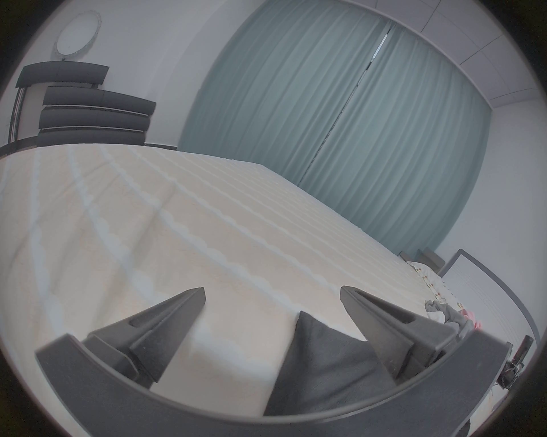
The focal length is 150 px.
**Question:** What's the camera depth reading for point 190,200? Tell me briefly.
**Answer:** The depth of point 190,200 is 8.7 inches.

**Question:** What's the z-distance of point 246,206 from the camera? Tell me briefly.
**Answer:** The z-distance from the camera to point 246,206 is 12.5 inches.

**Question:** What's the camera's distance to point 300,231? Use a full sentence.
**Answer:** Relative to the camera, point 300,231 sits at a depth of 13.7 inches.

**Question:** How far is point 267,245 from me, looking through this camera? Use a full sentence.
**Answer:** As far as I can tell, point 267,245 is 9.1 inches from the camera.

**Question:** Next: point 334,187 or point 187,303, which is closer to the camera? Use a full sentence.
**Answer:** In this photo, of point 334,187 and point 187,303, the one closer to the camera is point 187,303.

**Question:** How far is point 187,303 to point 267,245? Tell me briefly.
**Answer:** The distance separating point 187,303 and point 267,245 is roughly 6.5 inches.

